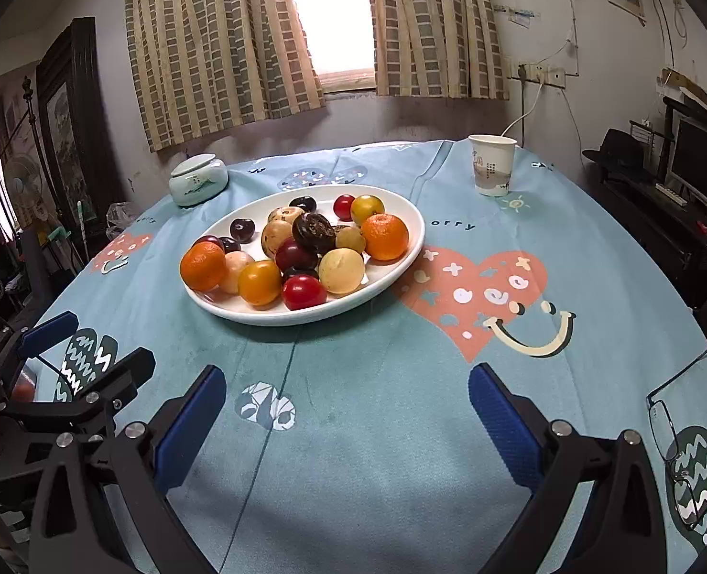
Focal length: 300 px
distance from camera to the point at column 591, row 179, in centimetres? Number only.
94.4

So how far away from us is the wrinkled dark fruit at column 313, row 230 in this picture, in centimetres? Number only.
24.4

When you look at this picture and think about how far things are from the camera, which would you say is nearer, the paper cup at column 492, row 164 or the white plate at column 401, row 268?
white plate

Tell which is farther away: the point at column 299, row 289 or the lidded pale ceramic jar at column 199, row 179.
lidded pale ceramic jar at column 199, row 179

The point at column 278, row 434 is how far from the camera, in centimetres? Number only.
16.6

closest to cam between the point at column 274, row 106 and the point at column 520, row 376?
point at column 520, row 376

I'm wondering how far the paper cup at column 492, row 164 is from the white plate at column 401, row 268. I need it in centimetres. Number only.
25.6

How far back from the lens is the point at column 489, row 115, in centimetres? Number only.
91.0

